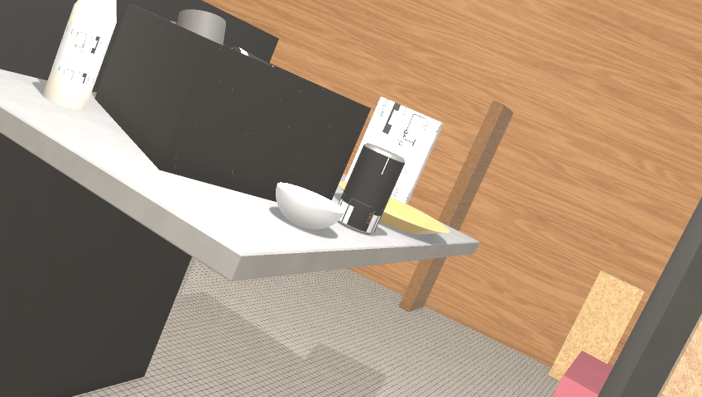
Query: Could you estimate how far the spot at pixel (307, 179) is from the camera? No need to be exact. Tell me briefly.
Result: Maybe 36 in.
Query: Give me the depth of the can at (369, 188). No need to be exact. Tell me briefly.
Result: Depth: 36 in.
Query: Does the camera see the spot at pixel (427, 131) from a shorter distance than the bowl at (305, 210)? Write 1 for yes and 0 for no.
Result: 0
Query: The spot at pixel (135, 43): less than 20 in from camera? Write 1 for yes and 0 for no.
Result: 0
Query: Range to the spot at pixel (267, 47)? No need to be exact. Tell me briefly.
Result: Somewhere near 63 in.
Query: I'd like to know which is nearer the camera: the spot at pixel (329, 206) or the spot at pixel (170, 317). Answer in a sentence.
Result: Pretty sure it's the spot at pixel (329, 206).
